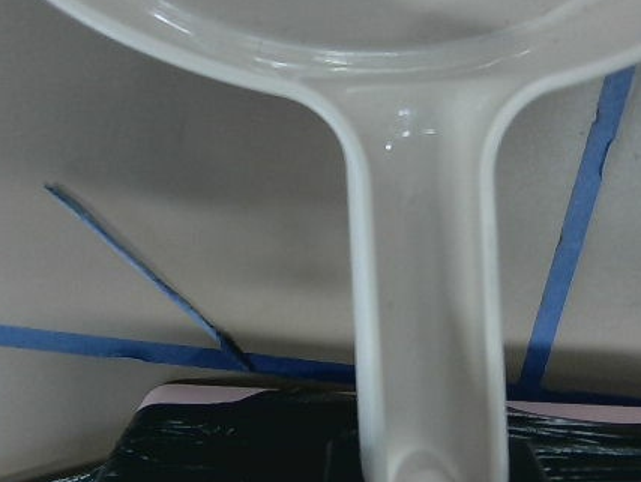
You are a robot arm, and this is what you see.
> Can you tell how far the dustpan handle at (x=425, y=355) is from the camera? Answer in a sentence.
From where the picture was taken, the dustpan handle at (x=425, y=355) is about 144 millimeters away.
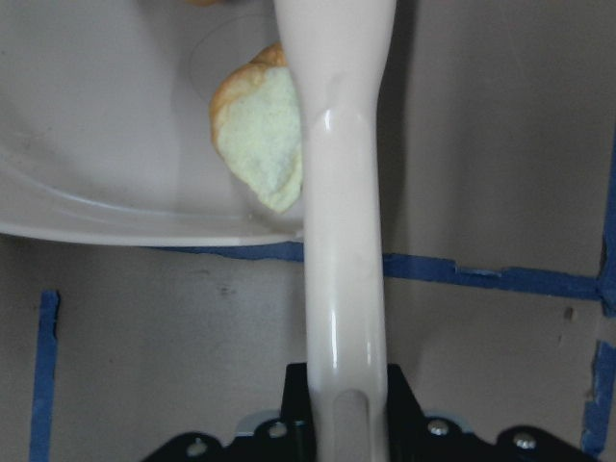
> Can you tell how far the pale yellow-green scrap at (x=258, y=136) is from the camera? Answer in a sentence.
From where the picture was taken, the pale yellow-green scrap at (x=258, y=136) is about 153 millimeters away.
